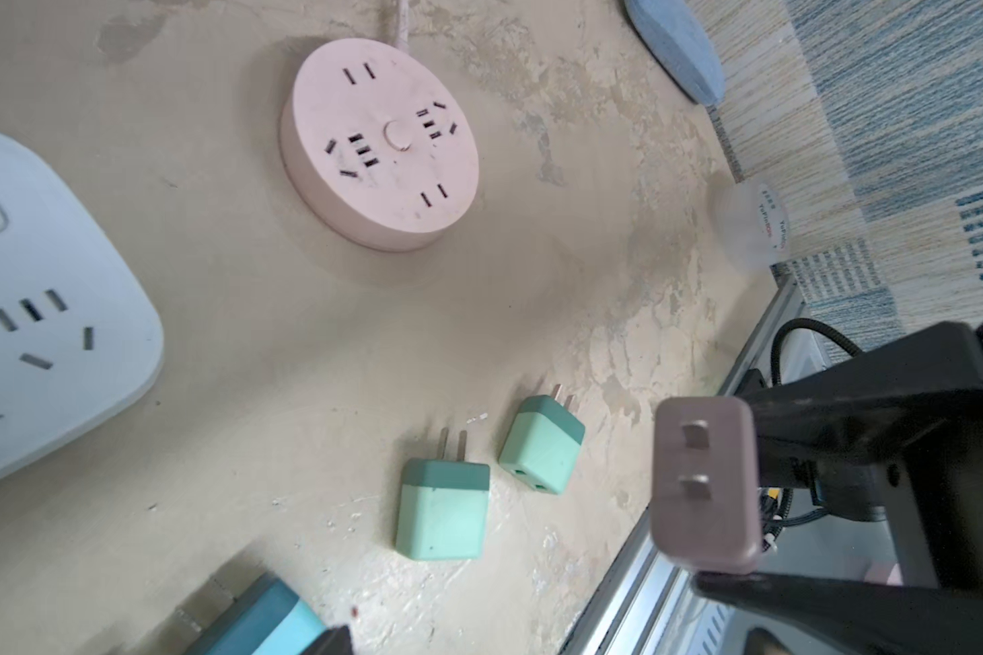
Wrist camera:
Q1. Suppose the white square power strip at (46, 324) is slid to the right in the camera's view while the gripper stays still. Relative to the gripper, is the white square power strip at (46, 324) moving away from it or toward it?
A1. toward it

Q2. If this photo were rotated 180 degrees, would the white square power strip at (46, 324) end up left of centre?
A2. no

Q3. If the round pink power strip at (374, 136) were moved halfway toward the plug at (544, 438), would it then be right of the plug in the camera's view?
A3. no

Q4. In a mirrored, selfie-style preview of this shot, which way from the round pink power strip at (374, 136) is the plug: right or left?
A4. left

